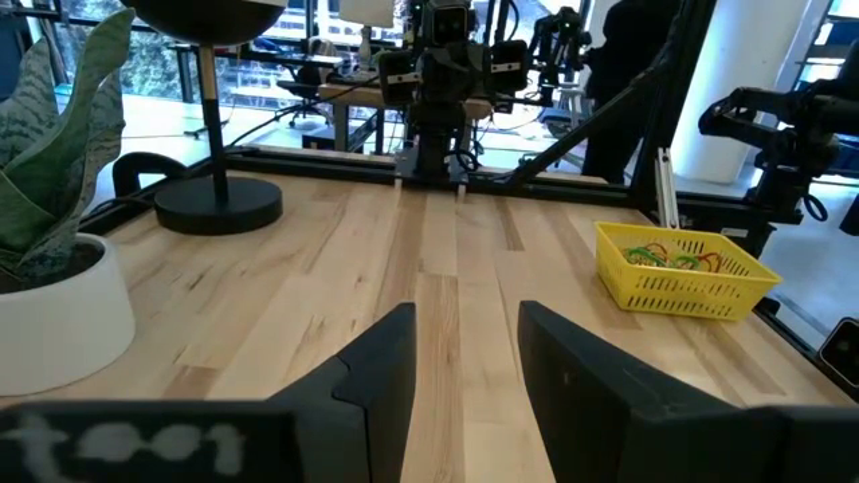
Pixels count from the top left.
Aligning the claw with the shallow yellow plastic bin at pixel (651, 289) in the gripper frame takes 203mm right and 128mm down.
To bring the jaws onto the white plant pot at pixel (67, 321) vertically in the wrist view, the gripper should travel 86mm down.
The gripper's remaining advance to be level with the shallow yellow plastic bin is 288mm.
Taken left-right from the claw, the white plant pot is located 248mm left.
